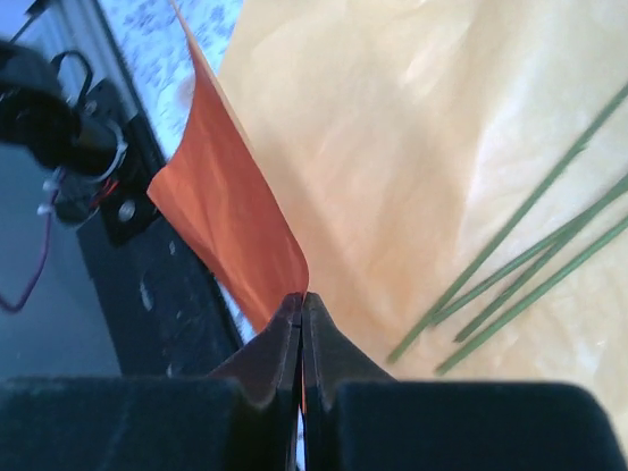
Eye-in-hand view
Please tell me the depth of the spot at (61,460) as seen from the camera. Answer in centimetres. A rough figure will do.
Answer: About 3 cm.
How far does the camera sit from the spot at (224,48), in centimetres? A rough figure will do.
Answer: About 44 cm.
The spot at (179,13) from the spot at (524,309), distance, in centimetres? A rough figure will do.
Answer: About 43 cm.
